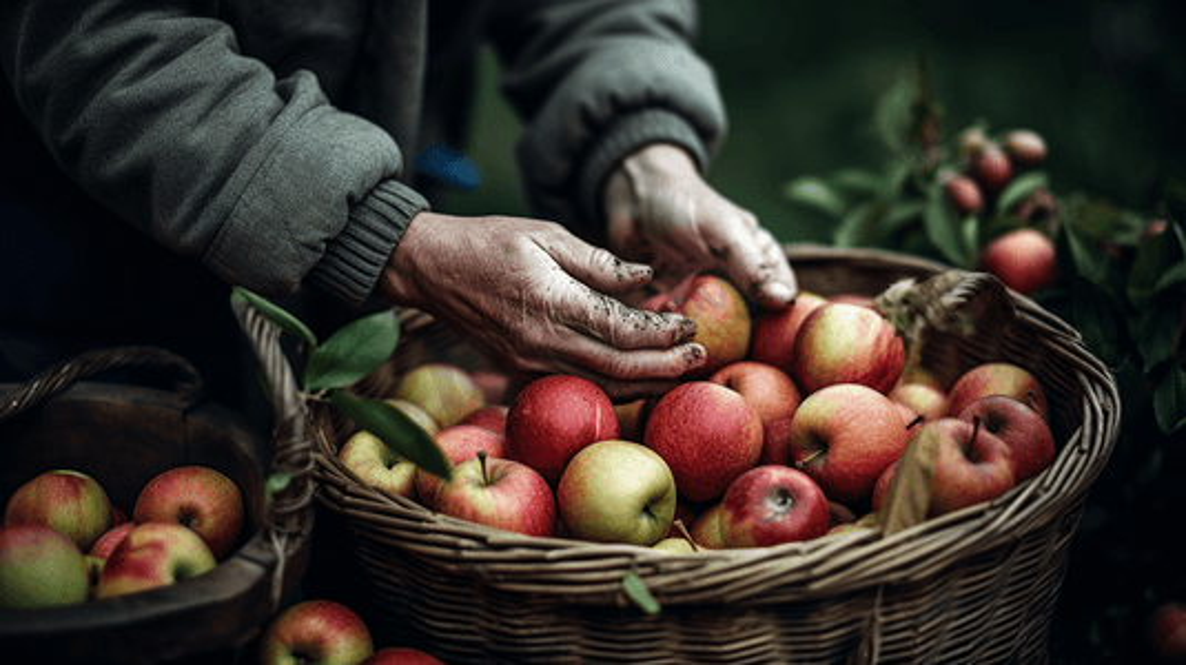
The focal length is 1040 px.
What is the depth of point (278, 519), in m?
0.571
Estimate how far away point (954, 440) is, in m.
0.649
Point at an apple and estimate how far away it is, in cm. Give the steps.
Pixel: (706, 437)
Edge pixels: (672, 389), (732, 482)
Apparent span = sqrt((732 - 672)^2 + (482 - 389)^2) = 111 px
Physical span: about 7.4 cm
Distance from the camera = focal length * physical span / apparent span = 1040 * 7.4 / 111 = 69.3 cm
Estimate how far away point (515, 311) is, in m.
0.710
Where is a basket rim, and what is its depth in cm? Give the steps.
Pixel: (741, 564)
Edge pixels: (355, 530), (1113, 444)
Apparent span = sqrt((1113 - 355)^2 + (530 - 444)^2) = 763 px
Physical span: about 42.8 cm
Distance from the camera = focal length * physical span / apparent span = 1040 * 42.8 / 763 = 58.3 cm
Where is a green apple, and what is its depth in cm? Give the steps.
Pixel: (617, 495)
Edge pixels: (557, 486), (675, 502)
Apparent span = sqrt((675 - 557)^2 + (502 - 486)^2) = 119 px
Physical span: about 7.5 cm
Distance from the camera = focal length * physical span / apparent span = 1040 * 7.5 / 119 = 65.5 cm
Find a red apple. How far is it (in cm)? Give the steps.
Pixel: (154, 559)
Edge pixels: (96, 586), (205, 541)
Apparent span = sqrt((205 - 96)^2 + (586 - 541)^2) = 118 px
Physical span: about 6.5 cm
Distance from the camera = focal length * physical span / apparent span = 1040 * 6.5 / 118 = 57.3 cm
